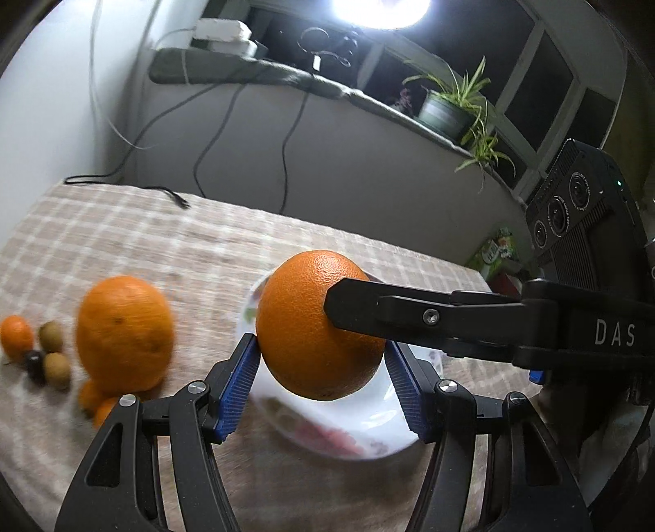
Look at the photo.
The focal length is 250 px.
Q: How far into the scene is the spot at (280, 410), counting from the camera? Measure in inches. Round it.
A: 5 inches
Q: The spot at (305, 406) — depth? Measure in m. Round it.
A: 0.15 metres
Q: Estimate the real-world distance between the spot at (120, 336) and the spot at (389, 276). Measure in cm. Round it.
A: 30 centimetres
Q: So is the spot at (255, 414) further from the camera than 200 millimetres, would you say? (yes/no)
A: No
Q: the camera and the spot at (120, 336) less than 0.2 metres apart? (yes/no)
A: Yes
